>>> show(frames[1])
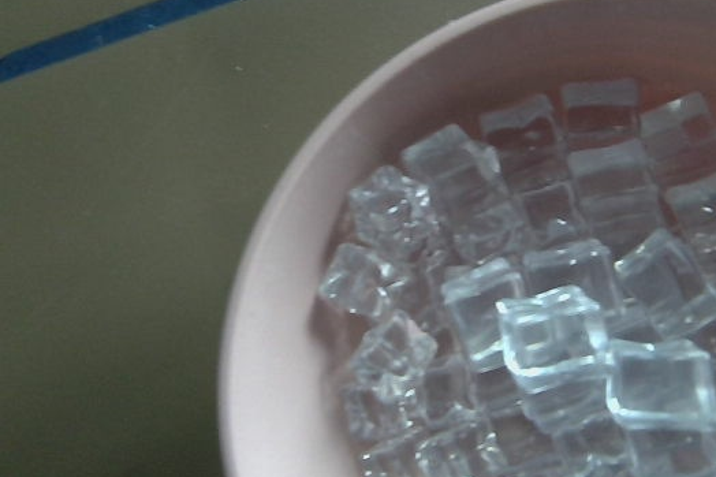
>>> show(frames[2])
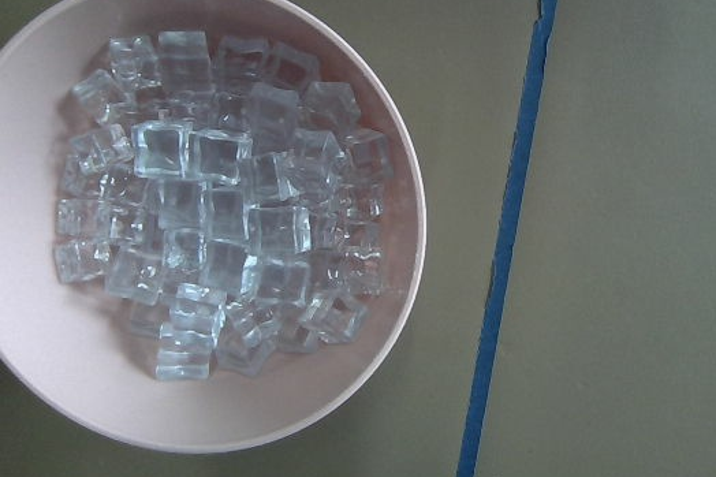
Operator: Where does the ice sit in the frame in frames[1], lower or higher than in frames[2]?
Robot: higher
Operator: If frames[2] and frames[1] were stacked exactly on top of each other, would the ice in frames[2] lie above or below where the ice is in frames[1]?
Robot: below
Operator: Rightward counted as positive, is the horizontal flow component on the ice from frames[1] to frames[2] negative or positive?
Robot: negative
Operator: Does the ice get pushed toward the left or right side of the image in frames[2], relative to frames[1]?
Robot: left
